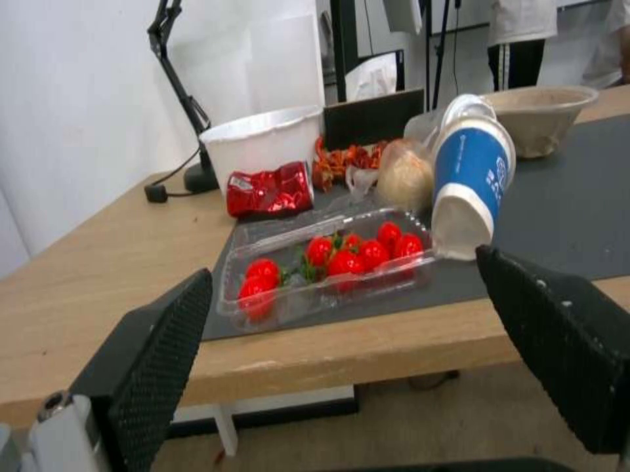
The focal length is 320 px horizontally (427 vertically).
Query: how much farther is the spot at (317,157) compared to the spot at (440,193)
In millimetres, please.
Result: It's 247 millimetres deeper.
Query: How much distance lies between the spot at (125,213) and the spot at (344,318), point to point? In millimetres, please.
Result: About 539 millimetres.
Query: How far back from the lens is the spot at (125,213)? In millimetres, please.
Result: It's 623 millimetres away.
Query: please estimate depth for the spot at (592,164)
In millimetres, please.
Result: I'd estimate 426 millimetres.
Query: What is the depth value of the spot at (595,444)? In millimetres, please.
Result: Around 71 millimetres.
